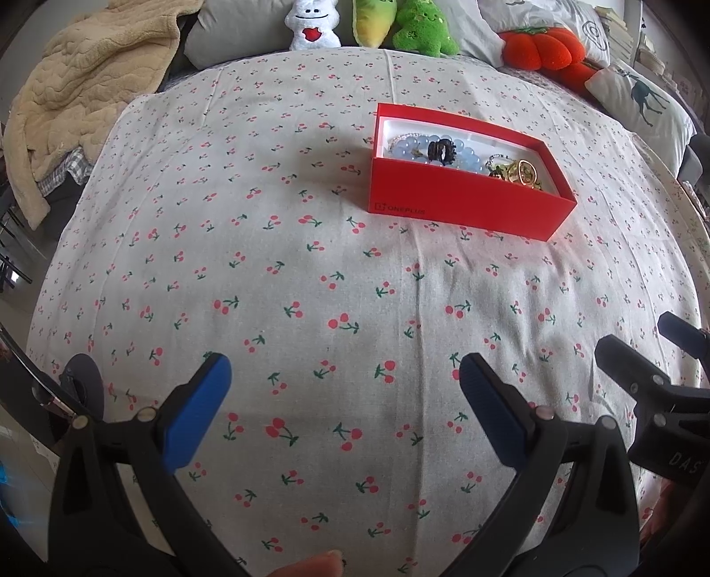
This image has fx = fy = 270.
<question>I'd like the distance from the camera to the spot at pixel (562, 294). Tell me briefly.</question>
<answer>Somewhere near 171 millimeters.</answer>
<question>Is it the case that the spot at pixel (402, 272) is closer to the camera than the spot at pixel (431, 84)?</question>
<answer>Yes</answer>
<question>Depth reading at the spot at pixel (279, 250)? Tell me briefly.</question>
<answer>Depth: 193 millimeters.</answer>
